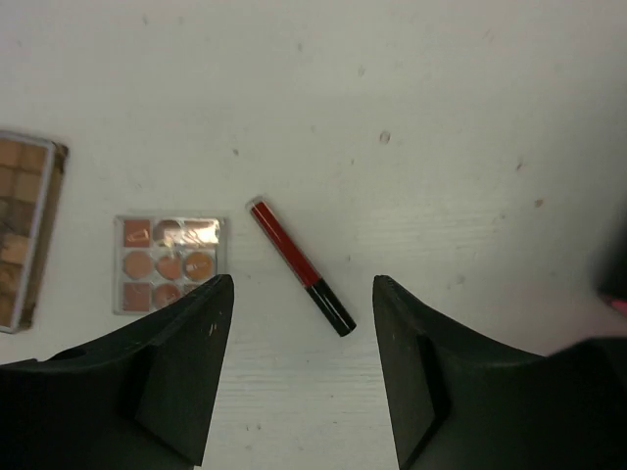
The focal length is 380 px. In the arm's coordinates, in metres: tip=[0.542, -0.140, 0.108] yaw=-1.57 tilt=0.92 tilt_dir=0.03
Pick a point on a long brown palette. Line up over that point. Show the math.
Long brown palette: pixel (24, 230)
Going straight down, the gripper lands at: (312, 271)
Gap right in the image ~ -0.190 m
Gap up in the image ~ 0.027 m
Image right, in the arm's axes = (cos(yaw), sin(yaw)) = (cos(-1.57), sin(-1.57)) = (0.001, -1.000)
Image up, in the arm's axes = (-sin(yaw), cos(yaw)) = (1.000, 0.001)
Move = gap right * image right + gap up * image up = -0.190 * (0.001, -1.000) + 0.027 * (1.000, 0.001) = (0.027, 0.190) m
New position = tip + move = (0.542, -0.140) + (0.027, 0.190) = (0.569, 0.050) m
Distance to move = sqrt(0.027**2 + 0.190**2) = 0.192 m
Lined up before the move (within 0.02 m)? 0.192 >= 0.02, so no
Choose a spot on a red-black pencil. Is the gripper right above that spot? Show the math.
Red-black pencil: pixel (299, 265)
Going straight down, the gripper lands at: (312, 271)
Gap right in the image ~ -0.009 m
Gap up in the image ~ 0.003 m
Image right, in the arm's axes = (cos(yaw), sin(yaw)) = (cos(-1.57), sin(-1.57)) = (0.001, -1.000)
Image up, in the arm's axes = (-sin(yaw), cos(yaw)) = (1.000, 0.001)
Move = gap right * image right + gap up * image up = -0.009 * (0.001, -1.000) + 0.003 * (1.000, 0.001) = (0.003, 0.009) m
New position = tip + move = (0.542, -0.140) + (0.003, 0.009) = (0.545, -0.131) m
Distance to move = sqrt(0.003**2 + 0.009**2) = 0.009 m
Lined up (within 0.02 m)? 0.009 < 0.02, so yes
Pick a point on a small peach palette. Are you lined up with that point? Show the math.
Small peach palette: pixel (171, 265)
Going straight down, the gripper lands at: (312, 271)
Gap right in the image ~ -0.093 m
Gap up in the image ~ 0.003 m
Image right, in the arm's axes = (cos(yaw), sin(yaw)) = (cos(-1.57), sin(-1.57)) = (0.001, -1.000)
Image up, in the arm's axes = (-sin(yaw), cos(yaw)) = (1.000, 0.001)
Move = gap right * image right + gap up * image up = -0.093 * (0.001, -1.000) + 0.003 * (1.000, 0.001) = (0.003, 0.093) m
New position = tip + move = (0.542, -0.140) + (0.003, 0.093) = (0.545, -0.047) m
Distance to move = sqrt(0.003**2 + 0.093**2) = 0.093 m
Lined up (within 0.02 m)? 0.093 >= 0.02, so no
